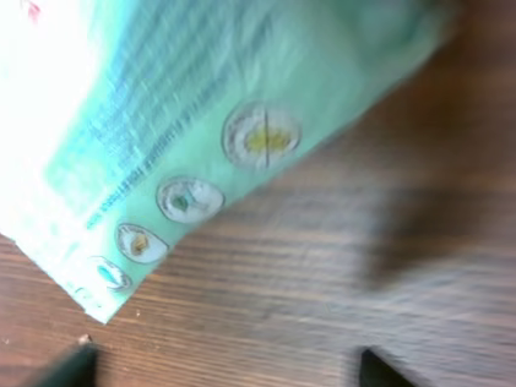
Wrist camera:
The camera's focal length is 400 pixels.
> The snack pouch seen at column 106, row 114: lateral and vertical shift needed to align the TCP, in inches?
1.0 inches left, 2.3 inches up
